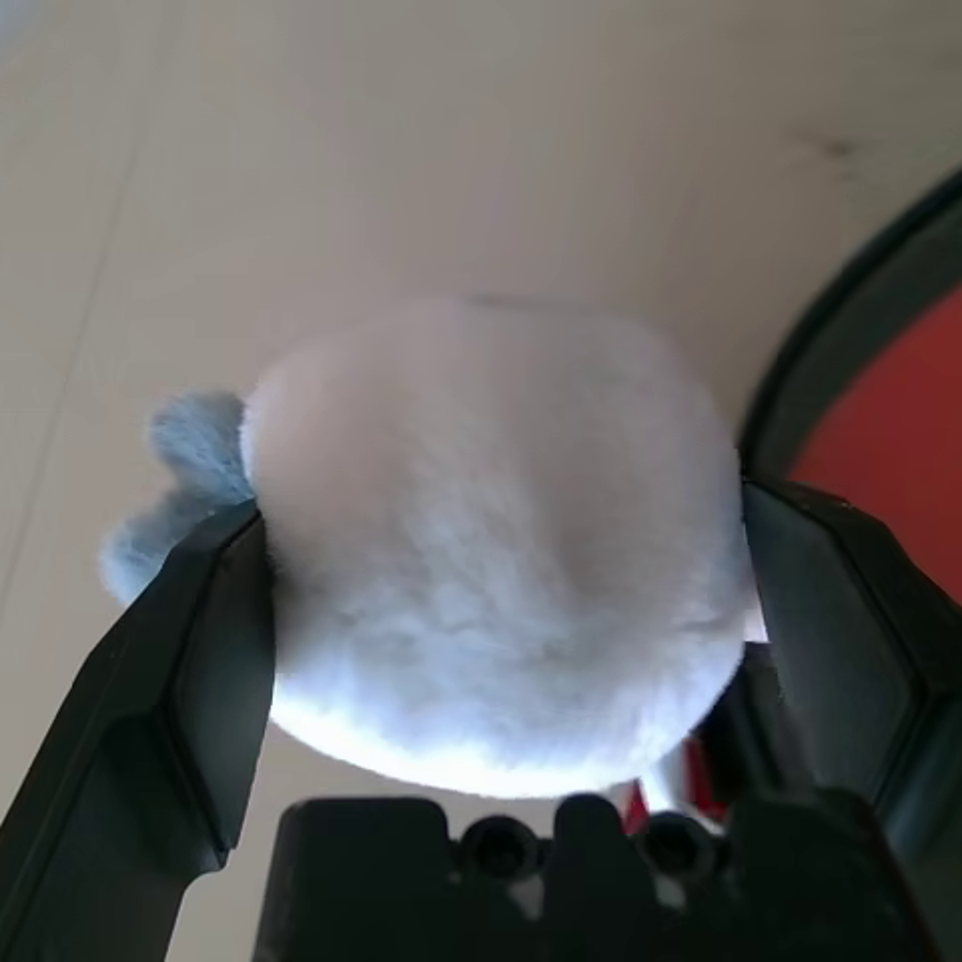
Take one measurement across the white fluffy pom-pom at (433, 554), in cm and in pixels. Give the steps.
True size: about 7.3 cm
Opposite edges: (397, 778), (476, 299)
Size in pixels = sqrt((476 - 397)^2 + (778 - 299)^2) = 485 px
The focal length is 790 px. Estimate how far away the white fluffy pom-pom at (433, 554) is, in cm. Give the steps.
Distance from the camera = focal length * true size / size in pixels = 790 * 7.3 / 485 = 11.9 cm
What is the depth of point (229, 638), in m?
0.10
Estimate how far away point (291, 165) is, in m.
0.33
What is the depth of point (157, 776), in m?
0.08
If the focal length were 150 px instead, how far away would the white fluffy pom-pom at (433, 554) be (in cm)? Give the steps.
Distance from the camera = focal length * true size / size in pixels = 150 * 7.3 / 485 = 2.3 cm
